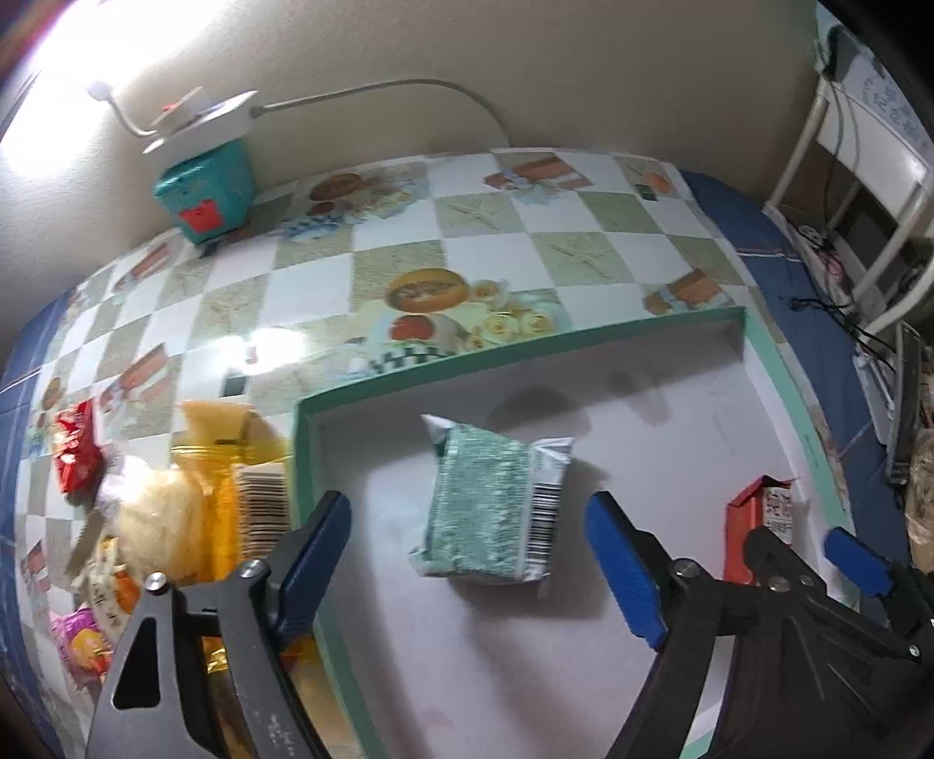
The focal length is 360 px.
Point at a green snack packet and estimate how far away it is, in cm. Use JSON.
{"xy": [491, 528], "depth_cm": 13.3}
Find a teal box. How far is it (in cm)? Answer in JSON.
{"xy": [209, 191], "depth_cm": 21.3}
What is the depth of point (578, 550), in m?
0.154
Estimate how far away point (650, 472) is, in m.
0.171
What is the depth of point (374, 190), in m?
0.279
